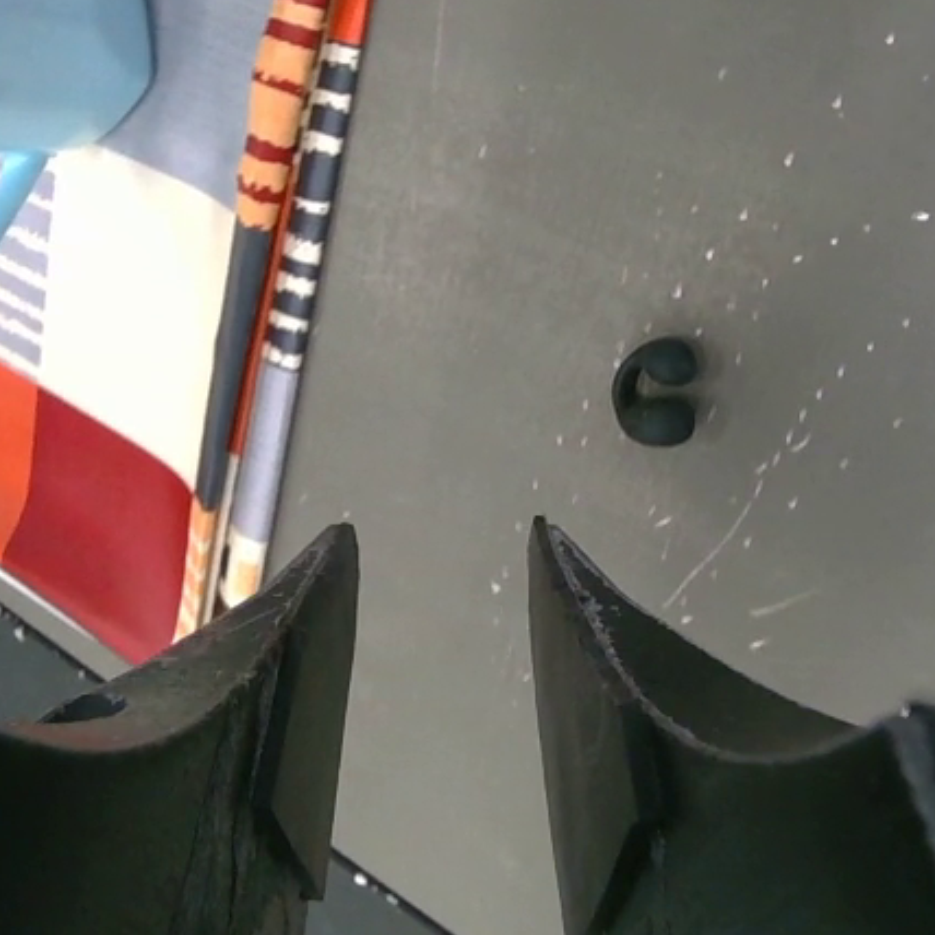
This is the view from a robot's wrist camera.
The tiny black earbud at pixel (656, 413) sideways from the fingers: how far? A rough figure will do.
5 cm to the right
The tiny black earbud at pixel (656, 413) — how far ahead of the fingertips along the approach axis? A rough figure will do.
6 cm
